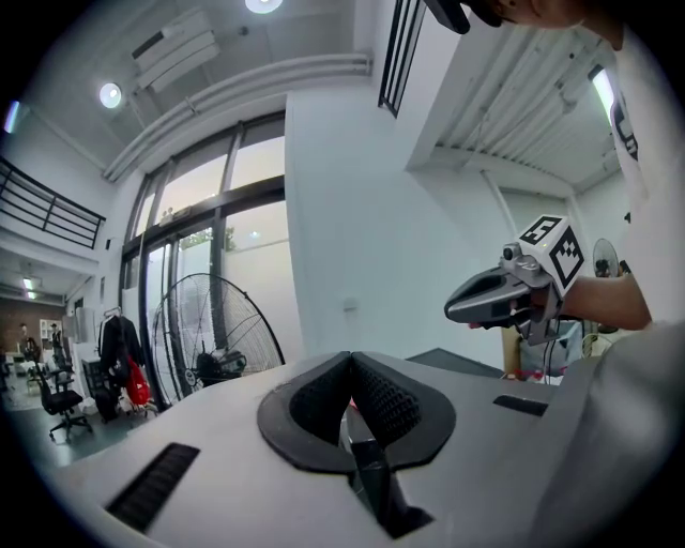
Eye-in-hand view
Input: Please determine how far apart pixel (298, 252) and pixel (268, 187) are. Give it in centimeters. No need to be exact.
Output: Roughly 104 centimeters.
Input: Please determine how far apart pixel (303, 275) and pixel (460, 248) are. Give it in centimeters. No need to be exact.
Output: Roughly 136 centimeters.
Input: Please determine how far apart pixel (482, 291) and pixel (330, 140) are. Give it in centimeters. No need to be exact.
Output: Roughly 195 centimeters.
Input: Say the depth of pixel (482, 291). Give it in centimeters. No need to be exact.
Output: 20 centimeters or so.
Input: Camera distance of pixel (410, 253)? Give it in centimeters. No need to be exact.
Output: 124 centimeters or so.
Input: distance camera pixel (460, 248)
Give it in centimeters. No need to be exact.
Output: Pixel (460, 248) sits about 127 centimeters away.
